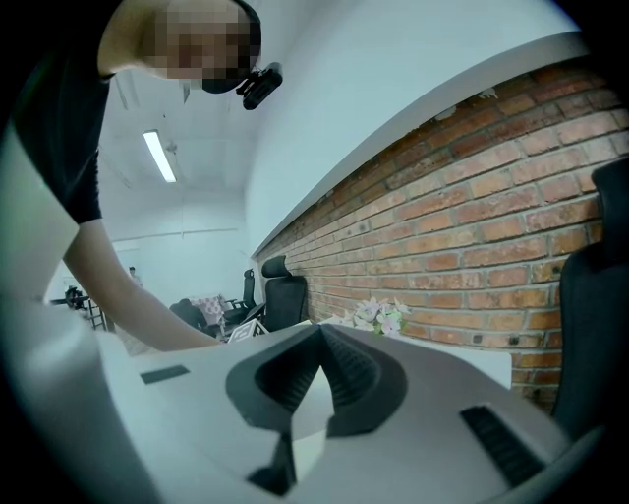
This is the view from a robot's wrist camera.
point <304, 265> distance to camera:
114cm
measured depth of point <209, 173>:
251cm
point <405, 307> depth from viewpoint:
39cm
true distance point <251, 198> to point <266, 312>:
197cm
